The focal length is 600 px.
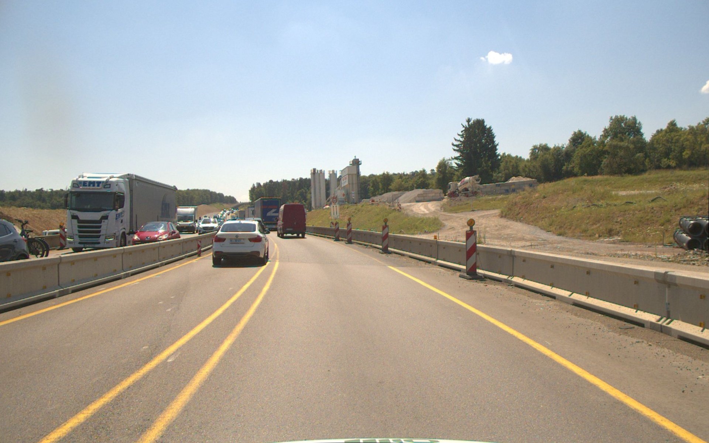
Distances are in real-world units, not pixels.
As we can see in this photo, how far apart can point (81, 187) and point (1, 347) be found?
84.1 ft

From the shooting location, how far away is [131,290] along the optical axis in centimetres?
1346

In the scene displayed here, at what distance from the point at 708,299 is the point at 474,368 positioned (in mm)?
3251

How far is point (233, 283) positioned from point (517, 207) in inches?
1830

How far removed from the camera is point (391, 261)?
21.2m

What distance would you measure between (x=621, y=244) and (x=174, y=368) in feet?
115

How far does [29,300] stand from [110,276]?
429 centimetres

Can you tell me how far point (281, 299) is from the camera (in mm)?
11699

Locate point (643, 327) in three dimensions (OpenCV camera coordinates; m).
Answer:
(3.96, 1.46, 8.33)

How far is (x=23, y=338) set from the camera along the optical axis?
7938 millimetres

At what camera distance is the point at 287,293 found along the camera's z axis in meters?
12.7

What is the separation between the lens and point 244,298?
11853 millimetres

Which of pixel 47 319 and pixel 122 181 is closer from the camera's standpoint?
pixel 47 319

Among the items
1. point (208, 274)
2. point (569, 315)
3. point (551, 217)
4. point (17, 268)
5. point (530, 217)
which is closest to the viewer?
point (569, 315)

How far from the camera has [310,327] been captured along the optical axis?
8.71 metres

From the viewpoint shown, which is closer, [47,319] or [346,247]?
[47,319]

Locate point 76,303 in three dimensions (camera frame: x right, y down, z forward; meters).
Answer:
(-5.48, 1.58, 11.53)

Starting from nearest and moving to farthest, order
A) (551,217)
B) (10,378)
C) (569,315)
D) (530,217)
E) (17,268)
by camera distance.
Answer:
(10,378), (569,315), (17,268), (551,217), (530,217)

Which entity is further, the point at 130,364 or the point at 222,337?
the point at 222,337

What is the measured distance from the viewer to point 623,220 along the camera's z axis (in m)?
40.9

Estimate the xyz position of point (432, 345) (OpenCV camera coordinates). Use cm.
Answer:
(88, 149, 730)

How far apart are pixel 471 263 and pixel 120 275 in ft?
30.7

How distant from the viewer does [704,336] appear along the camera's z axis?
711cm
